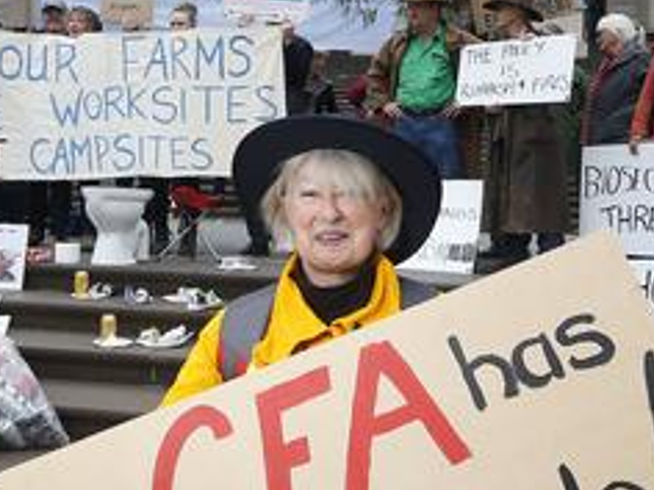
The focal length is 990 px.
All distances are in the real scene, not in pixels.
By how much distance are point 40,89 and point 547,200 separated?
12.4ft

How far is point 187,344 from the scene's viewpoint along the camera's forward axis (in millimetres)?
5643

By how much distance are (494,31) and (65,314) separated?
4.12 m

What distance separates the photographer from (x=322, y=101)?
10.1 m

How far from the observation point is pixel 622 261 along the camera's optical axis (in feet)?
5.96

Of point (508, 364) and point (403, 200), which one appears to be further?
point (403, 200)

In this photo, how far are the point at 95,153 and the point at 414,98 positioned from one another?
2432 millimetres

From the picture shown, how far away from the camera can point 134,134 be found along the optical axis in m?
7.15

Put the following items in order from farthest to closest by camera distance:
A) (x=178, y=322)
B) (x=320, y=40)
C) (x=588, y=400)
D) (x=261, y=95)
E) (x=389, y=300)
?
(x=320, y=40), (x=261, y=95), (x=178, y=322), (x=389, y=300), (x=588, y=400)

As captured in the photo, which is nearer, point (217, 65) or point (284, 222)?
point (284, 222)

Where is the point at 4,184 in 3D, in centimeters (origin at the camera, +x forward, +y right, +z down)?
(828, -273, -51)

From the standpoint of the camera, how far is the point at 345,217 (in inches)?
81.6

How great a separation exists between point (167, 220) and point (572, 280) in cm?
712

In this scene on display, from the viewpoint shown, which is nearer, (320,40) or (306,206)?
(306,206)

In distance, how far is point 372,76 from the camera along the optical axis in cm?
772

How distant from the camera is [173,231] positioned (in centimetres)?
834

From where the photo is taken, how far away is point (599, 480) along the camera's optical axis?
1761 mm

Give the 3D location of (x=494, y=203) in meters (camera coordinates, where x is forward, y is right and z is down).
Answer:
(7.44, 1.24, -0.30)

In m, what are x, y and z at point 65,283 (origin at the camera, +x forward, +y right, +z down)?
(6.82, -1.83, 0.27)

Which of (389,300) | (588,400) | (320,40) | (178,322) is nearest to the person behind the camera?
(588,400)

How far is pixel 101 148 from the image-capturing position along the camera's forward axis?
23.5 ft

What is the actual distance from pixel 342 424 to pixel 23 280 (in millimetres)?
5415

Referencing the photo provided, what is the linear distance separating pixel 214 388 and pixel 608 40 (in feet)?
19.8
